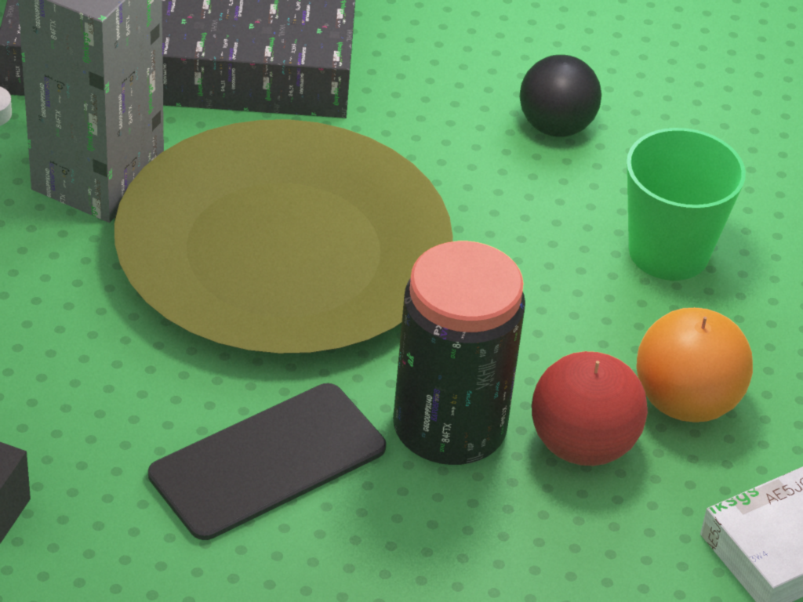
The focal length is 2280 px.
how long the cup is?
Looks like 0.11 meters.
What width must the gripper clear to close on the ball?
Best guess: 0.07 meters.
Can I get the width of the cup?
0.08 meters or so.
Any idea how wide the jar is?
Something like 0.08 meters.
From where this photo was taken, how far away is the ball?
It's 1.82 meters away.
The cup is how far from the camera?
The depth is 1.77 meters.
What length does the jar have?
I make the jar about 0.16 meters.
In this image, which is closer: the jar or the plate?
The jar, I think.
